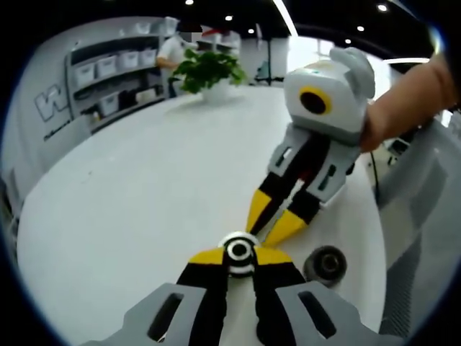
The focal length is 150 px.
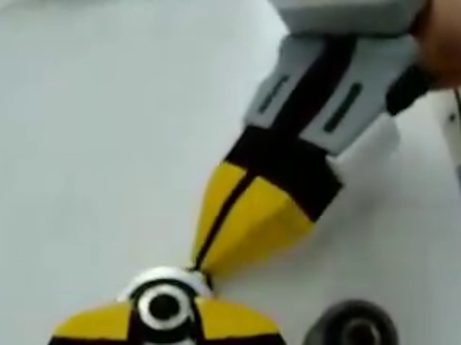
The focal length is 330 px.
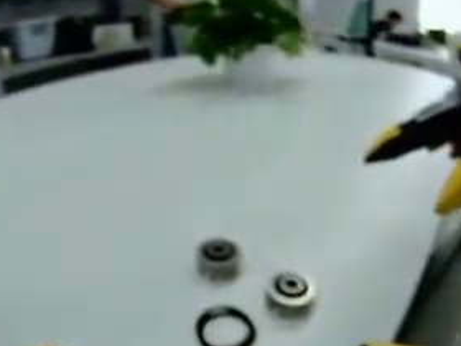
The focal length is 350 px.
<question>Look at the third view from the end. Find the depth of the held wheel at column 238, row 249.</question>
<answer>12.4 cm</answer>
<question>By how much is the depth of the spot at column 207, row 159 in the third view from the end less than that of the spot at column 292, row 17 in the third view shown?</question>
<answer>61.9 cm</answer>
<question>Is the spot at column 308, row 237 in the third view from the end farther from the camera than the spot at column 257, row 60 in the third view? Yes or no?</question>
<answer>No</answer>
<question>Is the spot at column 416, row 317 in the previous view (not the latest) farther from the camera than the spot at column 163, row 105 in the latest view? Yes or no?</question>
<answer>No</answer>
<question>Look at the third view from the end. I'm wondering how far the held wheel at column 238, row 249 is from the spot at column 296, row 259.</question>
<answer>6.2 cm</answer>
